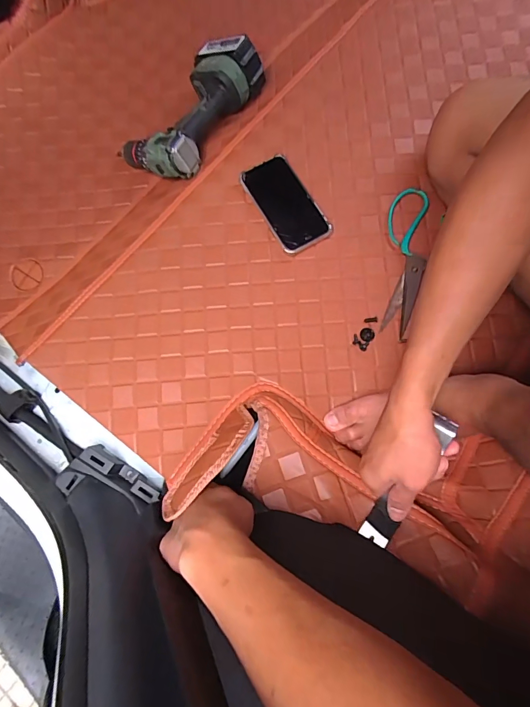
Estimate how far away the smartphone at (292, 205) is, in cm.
56.7
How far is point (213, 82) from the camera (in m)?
0.61
